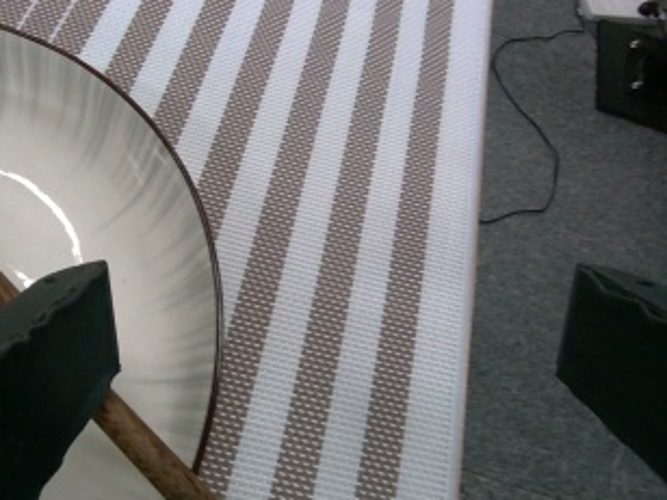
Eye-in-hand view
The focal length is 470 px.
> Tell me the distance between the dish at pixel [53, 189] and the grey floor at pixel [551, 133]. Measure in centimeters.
114.2 cm
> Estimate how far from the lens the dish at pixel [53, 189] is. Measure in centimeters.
13.2 cm
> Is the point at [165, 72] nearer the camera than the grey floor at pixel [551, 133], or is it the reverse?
the point at [165, 72]
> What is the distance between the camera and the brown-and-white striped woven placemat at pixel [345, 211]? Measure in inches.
6.4 in
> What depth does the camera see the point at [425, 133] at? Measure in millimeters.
183 mm
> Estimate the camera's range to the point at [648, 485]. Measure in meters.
0.832 m
